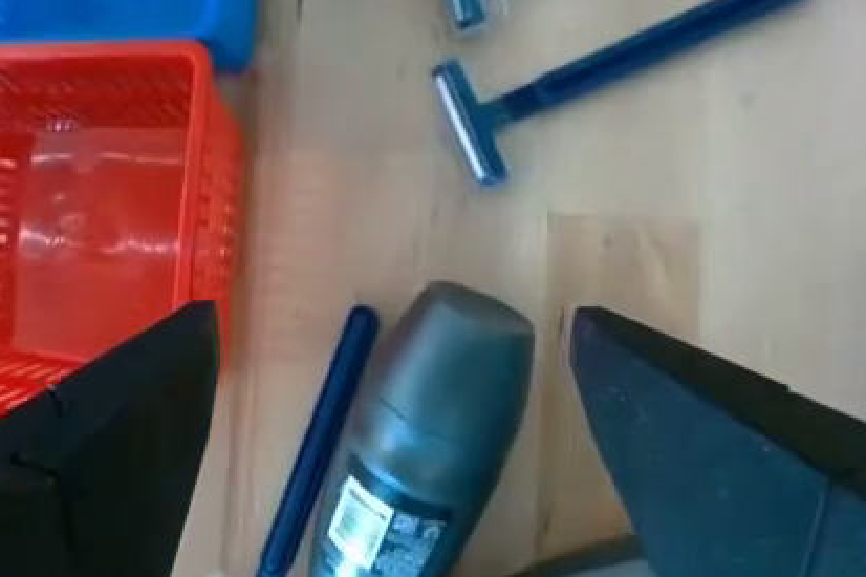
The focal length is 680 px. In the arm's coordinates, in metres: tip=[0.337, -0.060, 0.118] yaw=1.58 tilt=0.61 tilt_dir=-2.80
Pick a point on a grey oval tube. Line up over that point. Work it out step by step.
Grey oval tube: pixel (426, 418)
Where the gripper would land: (435, 346)
Gap right in the picture ≈ -0.003 m
Gap up in the picture ≈ -0.018 m
Picture right, in the arm's axes = (cos(yaw), sin(yaw)) = (cos(1.58), sin(1.58)) = (-0.009, 1.000)
Picture up, in the arm's axes = (-sin(yaw), cos(yaw)) = (-1.000, -0.009)
Move = gap right × picture right + gap up × picture up = -0.003 × (-0.009, 1.000) + (-0.018) × (-1.000, -0.009) = (0.018, -0.003) m
Target = tip + move = (0.337, -0.060) + (0.018, -0.003) = (0.355, -0.063) m
Length of the move = √(0.018² + (-0.003)²) = 0.018 m
Lined up to begin with (within 0.02 m)? 0.018 < 0.02, so yes
